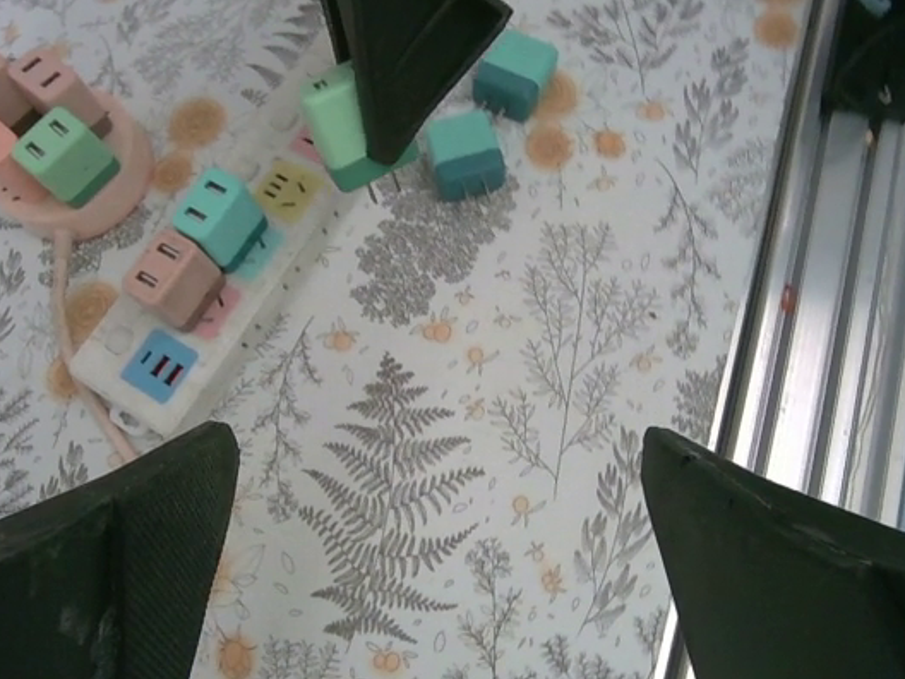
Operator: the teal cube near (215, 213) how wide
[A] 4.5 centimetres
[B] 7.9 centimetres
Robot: A
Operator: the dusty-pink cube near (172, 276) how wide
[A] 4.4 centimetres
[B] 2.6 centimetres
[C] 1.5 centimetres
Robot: A
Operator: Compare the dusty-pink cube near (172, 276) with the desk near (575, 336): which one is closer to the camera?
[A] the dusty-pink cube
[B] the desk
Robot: A
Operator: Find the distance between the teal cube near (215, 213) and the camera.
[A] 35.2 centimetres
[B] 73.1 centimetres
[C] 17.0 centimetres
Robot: A
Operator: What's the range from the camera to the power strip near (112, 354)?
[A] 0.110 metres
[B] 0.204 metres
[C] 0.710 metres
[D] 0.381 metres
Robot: D
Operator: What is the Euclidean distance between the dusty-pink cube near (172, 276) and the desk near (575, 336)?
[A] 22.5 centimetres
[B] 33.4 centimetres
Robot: A
